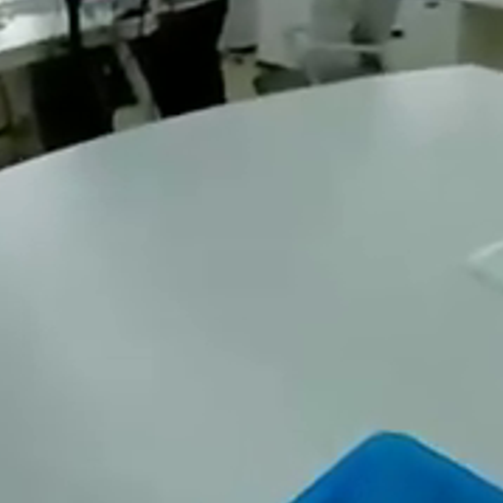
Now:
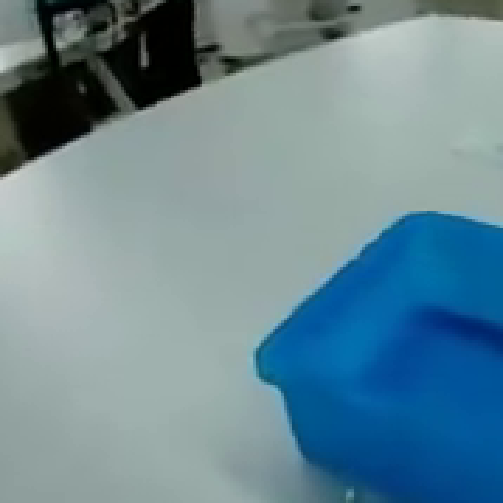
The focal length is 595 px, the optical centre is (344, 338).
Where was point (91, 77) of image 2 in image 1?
[116, 62]
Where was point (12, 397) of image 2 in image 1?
out of view
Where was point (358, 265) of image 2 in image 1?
out of view
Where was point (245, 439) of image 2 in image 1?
out of view
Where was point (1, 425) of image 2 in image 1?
out of view
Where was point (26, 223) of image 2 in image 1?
out of view
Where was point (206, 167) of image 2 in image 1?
[172, 230]
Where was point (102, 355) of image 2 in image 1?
out of view
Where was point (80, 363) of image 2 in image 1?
out of view
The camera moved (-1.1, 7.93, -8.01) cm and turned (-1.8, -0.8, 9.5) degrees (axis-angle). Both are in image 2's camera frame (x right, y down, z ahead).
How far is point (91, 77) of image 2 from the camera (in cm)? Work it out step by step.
In image 1: (116, 62)
Lens distortion: too large to triangulate
Depth ~ 205.9 cm
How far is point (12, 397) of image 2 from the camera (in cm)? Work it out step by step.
In image 1: out of view, so can't triangulate
Depth ~ 28.5 cm
